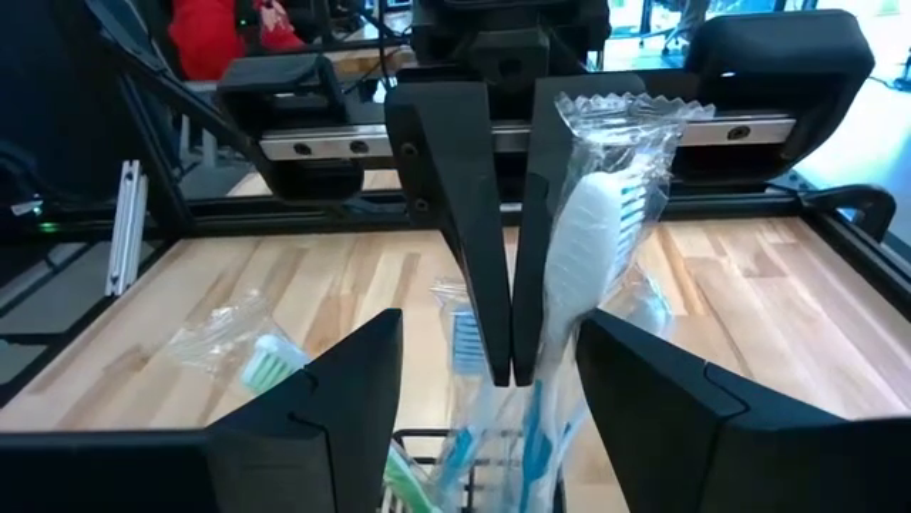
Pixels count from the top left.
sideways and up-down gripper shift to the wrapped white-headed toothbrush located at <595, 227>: right by 0.018 meters and up by 0.028 meters
